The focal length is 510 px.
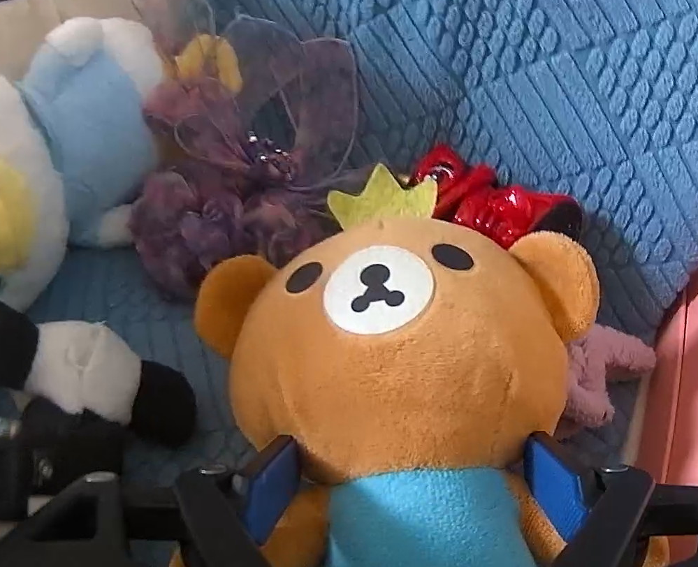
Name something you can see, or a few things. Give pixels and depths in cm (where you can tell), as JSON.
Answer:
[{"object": "red trinket", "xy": [495, 206], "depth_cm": 21.9}, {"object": "blue quilted cushion", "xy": [544, 66], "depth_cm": 20.5}, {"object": "brown bear", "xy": [404, 339]}]

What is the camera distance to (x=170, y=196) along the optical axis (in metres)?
0.232

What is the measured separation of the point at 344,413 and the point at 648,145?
17.7cm

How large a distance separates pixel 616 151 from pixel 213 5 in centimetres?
24.3

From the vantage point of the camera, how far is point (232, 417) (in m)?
0.197

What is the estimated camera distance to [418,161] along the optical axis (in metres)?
0.271

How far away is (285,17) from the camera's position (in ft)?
0.872

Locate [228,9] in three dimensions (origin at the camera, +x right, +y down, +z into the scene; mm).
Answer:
(-76, -166, 276)

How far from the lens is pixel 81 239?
236 mm

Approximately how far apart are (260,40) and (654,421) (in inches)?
11.07

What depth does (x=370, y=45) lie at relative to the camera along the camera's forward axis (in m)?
0.249

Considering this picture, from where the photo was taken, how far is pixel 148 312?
227 millimetres

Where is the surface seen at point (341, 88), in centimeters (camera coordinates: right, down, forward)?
(-0.6, -10.8, 27.2)

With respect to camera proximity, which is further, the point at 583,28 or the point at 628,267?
the point at 628,267

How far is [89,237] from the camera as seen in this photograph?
238mm

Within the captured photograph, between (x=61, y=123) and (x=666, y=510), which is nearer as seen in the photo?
(x=666, y=510)

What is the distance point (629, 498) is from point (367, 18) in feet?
0.808

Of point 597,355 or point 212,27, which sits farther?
point 212,27
